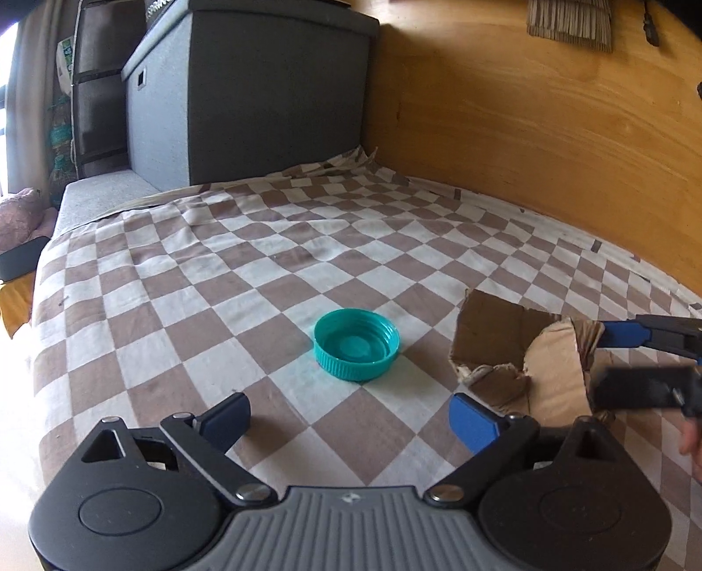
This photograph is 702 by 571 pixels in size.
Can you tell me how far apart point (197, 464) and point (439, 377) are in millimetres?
151

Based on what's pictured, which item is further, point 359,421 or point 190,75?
point 190,75

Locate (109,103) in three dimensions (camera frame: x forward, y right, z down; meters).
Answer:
(0.656, -0.778, -0.699)

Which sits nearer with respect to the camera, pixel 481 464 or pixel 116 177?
pixel 481 464

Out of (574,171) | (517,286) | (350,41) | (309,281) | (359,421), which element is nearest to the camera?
(359,421)

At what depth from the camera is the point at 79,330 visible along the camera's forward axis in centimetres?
18.1

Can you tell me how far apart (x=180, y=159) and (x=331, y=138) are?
0.907 feet

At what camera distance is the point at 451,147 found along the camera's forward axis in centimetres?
49.1

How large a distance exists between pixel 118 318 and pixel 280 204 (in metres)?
0.284

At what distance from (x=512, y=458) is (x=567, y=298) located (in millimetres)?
289

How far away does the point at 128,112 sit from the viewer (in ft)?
2.161

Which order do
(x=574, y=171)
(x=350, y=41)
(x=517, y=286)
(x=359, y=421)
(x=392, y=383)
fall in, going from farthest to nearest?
(x=350, y=41), (x=574, y=171), (x=517, y=286), (x=392, y=383), (x=359, y=421)

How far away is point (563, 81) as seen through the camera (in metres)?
0.304

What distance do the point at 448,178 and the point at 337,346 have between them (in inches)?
18.01

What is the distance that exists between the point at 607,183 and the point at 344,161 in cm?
46.3

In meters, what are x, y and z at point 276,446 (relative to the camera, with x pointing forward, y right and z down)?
(0.141, -0.034, 0.058)

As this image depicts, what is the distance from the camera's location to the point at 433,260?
32.0cm

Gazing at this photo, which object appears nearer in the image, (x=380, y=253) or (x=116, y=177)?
(x=380, y=253)

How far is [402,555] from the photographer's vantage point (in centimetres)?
4.4

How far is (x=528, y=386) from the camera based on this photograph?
15.2 centimetres

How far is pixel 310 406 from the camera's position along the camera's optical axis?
16.3cm

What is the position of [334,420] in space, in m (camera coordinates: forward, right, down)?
(0.158, -0.008, 0.050)

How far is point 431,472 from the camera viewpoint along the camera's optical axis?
0.137 metres
